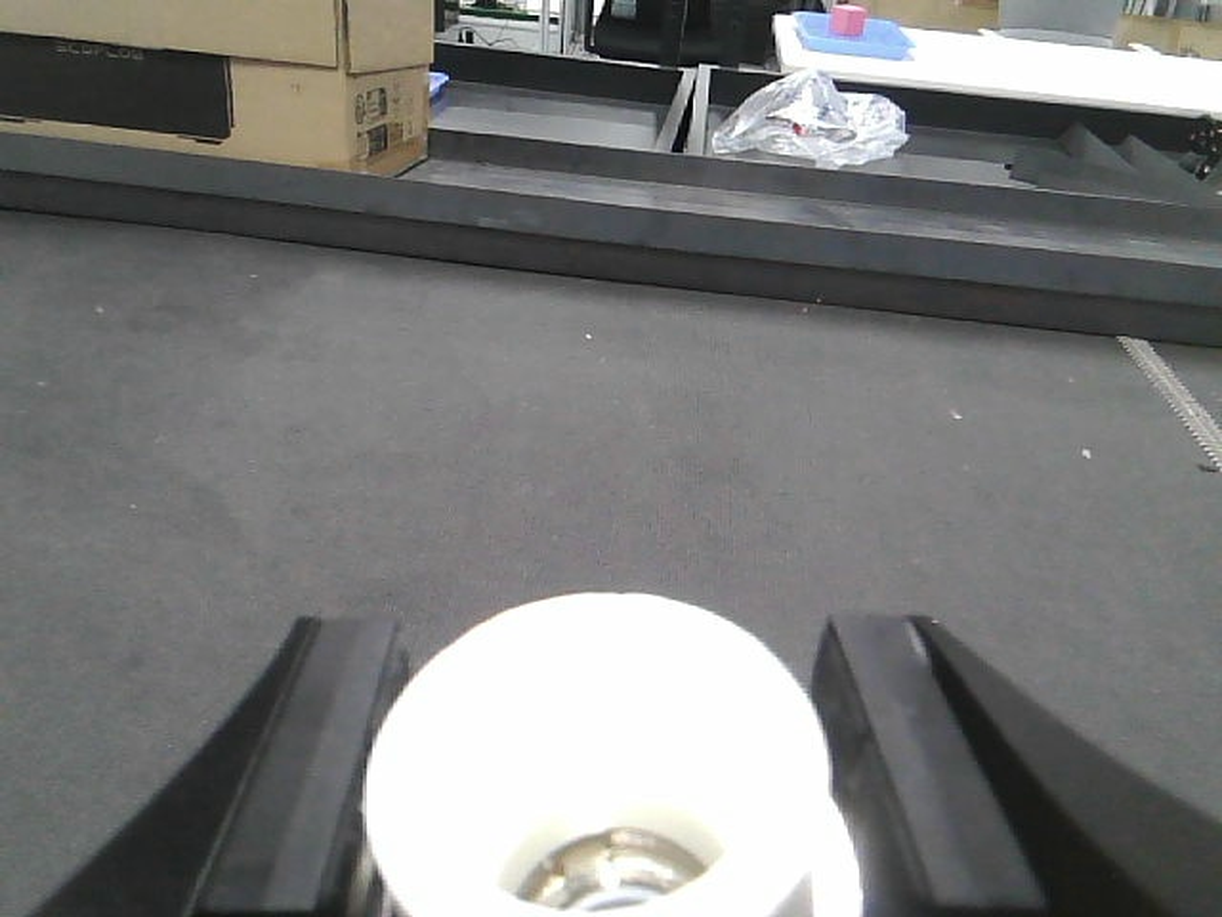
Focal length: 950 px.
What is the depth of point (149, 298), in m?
0.828
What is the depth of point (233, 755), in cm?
9.0
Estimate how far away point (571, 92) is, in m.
1.898
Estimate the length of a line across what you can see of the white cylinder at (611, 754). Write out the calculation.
Physical size ≈ 4.7 cm
Edge pixels: (371, 754), (827, 754)
Size in the image = 827 - 371 = 456 px
